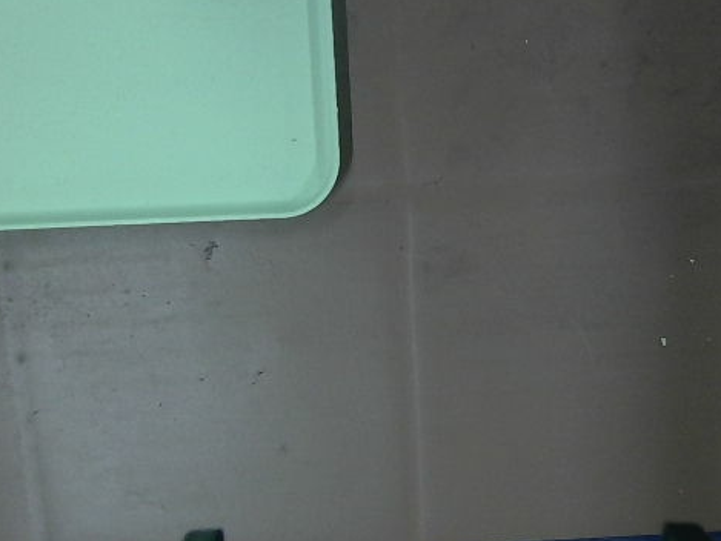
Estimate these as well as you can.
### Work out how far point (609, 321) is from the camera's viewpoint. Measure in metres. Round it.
About 0.44 metres from the camera.

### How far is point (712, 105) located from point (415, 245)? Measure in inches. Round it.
That's roughly 8 inches.

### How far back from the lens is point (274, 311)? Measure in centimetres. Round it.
Depth: 44 centimetres.

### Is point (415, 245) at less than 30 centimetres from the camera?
Nope.

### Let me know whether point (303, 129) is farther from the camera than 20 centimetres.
Yep.

